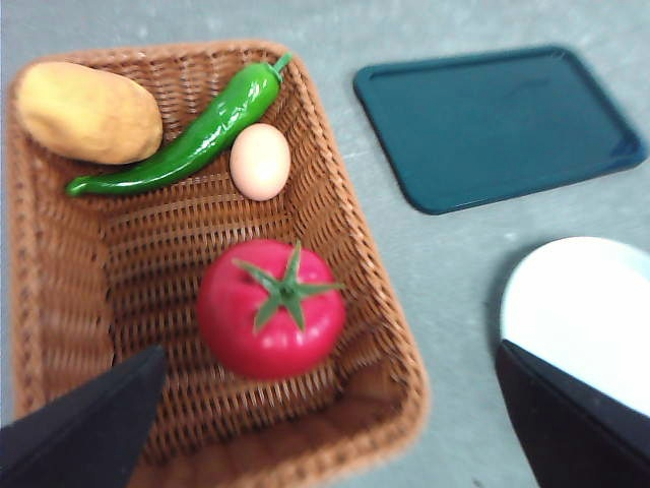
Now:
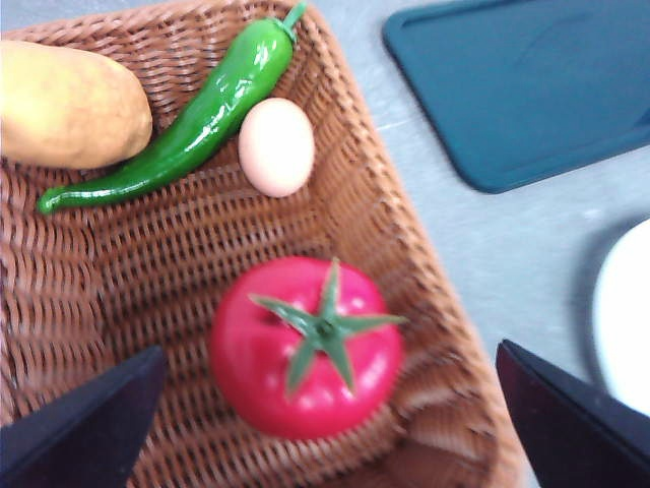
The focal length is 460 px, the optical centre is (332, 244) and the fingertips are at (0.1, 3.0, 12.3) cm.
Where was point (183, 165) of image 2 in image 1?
[184, 169]
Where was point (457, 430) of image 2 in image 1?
[382, 381]
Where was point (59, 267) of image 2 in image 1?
[77, 240]
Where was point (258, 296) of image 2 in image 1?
[239, 260]
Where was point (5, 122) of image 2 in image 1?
[55, 120]
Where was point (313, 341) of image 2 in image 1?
[276, 298]
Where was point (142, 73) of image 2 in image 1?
[157, 96]
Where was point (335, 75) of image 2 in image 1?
[311, 110]
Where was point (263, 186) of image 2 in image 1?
[247, 191]
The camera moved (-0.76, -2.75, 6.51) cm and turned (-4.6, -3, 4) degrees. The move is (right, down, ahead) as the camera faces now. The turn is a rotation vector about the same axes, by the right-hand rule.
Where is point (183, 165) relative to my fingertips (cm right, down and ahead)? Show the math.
Same point in image 1: (184, 169)
Lens distortion: small
Without the rotation = (184, 169) rotated by (4.6, 3, -4) degrees = (202, 142)
Disparity in y = 142 − 165 = -23 px
Pixels from centre = 142 − 244 = -102 px
Depth = (focal length × move down − pixels from centre × move ahead) ÷ disparity = (460 × (-2.75) − (-102) × 6.51) ÷ (-23) = (-1265 − (-664.02)) ÷ (-23) = -600.98 ÷ (-23) = 26.1 cm
Right of the camera = (x − centre x) × depth ÷ focal length = (183 − 332) × 26.1 ÷ 460 = -8.5 cm
Down from the camera = (y − centre y) × depth ÷ focal length = (165 − 244) × 26.1 ÷ 460 = -4.5 cm
From the fingertips = (right, down, depth) − fingertips = (-8.5, -4.5, 26.1) − (0.1, 3.0, 12.3) = (-8.6, -7.5, 13.8) cm
Is that point where the fingertips would close? no
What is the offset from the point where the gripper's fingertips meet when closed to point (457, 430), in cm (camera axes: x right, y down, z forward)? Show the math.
Same point in image 1: (382, 381)
Lens distortion: small
Without the rotation = (382, 381) rotated by (4.6, 3, -4) degrees = (413, 338)
Disparity in y = 338 − 430 = -92 px
Pixels from centre = 338 − 244 = 94 px
Depth = (focal length × move down − pixels from centre × move ahead) ÷ disparity = (460 × (-2.75) − 94 × 6.51) ÷ (-92) = (-1265 − 611.94) ÷ (-92) = -1876.94 ÷ (-92) = 20.4 cm
Right of the camera = (x − centre x) × depth ÷ focal length = (457 − 332) × 20.4 ÷ 460 = 5.5 cm
Down from the camera = (y − centre y) × depth ÷ focal length = (430 − 244) × 20.4 ÷ 460 = 8.2 cm
From the fingertips = (right, down, depth) − fingertips = (5.5, 8.2, 20.4) − (0.1, 3.0, 12.3) = (5.4, 5.2, 8.1) cm
Is that point where the fingertips would close? no
